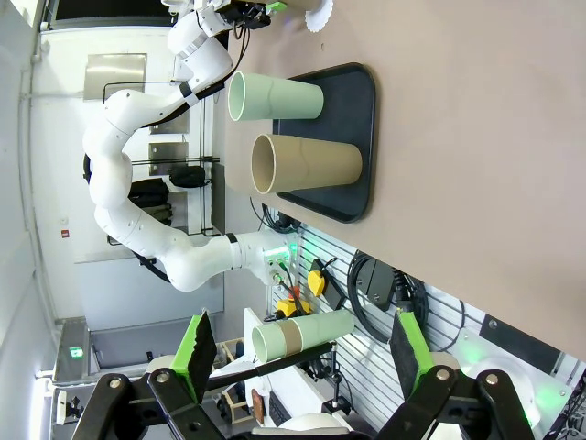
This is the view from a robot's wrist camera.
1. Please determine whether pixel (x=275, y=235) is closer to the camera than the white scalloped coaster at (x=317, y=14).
no
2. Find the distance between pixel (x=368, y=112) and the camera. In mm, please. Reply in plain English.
I'd say 477 mm.
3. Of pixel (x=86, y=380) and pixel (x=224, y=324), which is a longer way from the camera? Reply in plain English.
It would be pixel (x=224, y=324).
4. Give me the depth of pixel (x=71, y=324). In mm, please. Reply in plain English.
Estimated at 3924 mm.
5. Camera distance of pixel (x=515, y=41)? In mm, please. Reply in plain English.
Somewhere near 253 mm.
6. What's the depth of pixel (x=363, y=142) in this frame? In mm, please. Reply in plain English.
Estimated at 497 mm.
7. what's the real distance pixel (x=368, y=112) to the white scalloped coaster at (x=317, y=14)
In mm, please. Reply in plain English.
Just about 265 mm.
